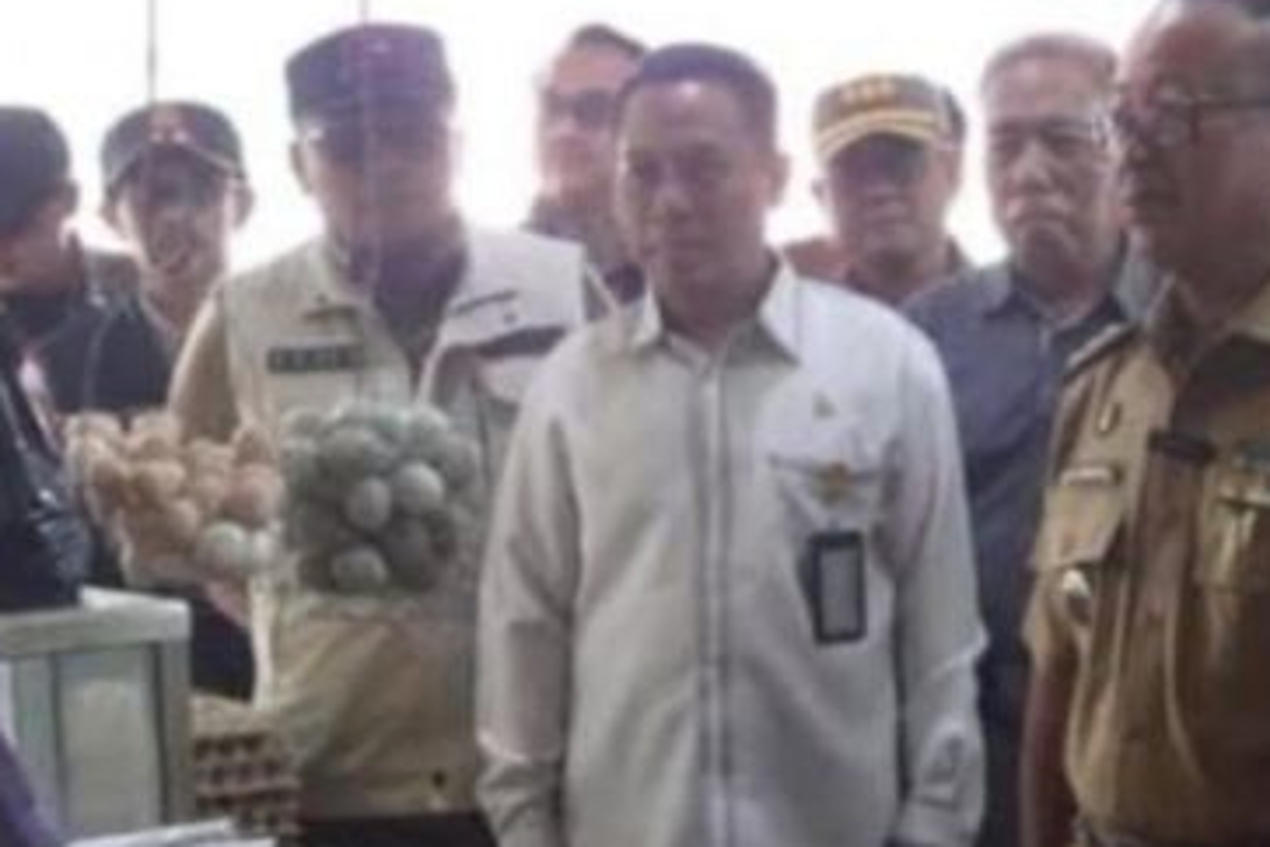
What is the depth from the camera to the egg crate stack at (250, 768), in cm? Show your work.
Opposite edges: (245, 701), (246, 829)
Physical span parallel to the image plane ≈ 15.1 cm
Span in pixels = √((246 - 245)² + (829 - 701)²) = 128 px
Focal length ≈ 2660 px
Distance from the camera = focal length × physical span / span in pixels = 2660 × 15.1 / 128 = 313.8 cm
